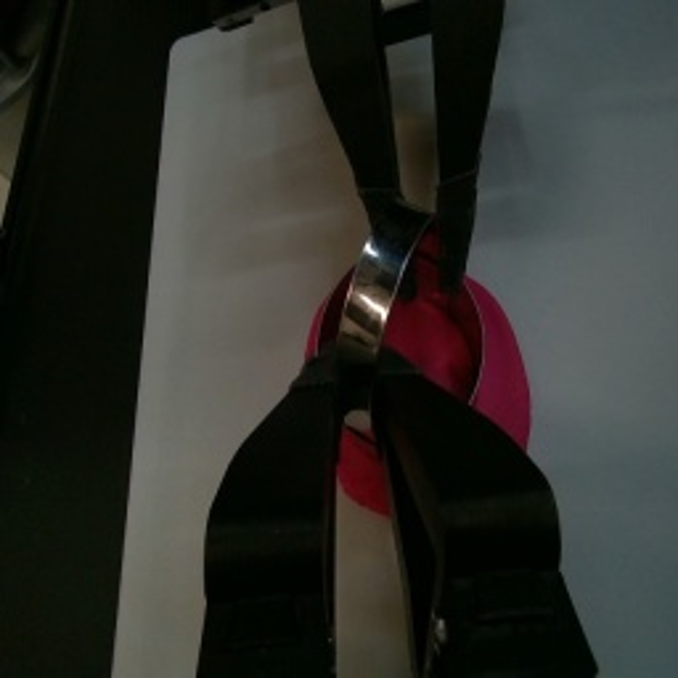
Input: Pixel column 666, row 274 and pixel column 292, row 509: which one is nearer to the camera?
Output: pixel column 292, row 509
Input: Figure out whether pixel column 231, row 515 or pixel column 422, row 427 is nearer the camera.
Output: pixel column 231, row 515
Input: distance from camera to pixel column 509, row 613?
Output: 6.7 cm
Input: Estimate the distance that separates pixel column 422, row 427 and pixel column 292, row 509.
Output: 3.7 cm
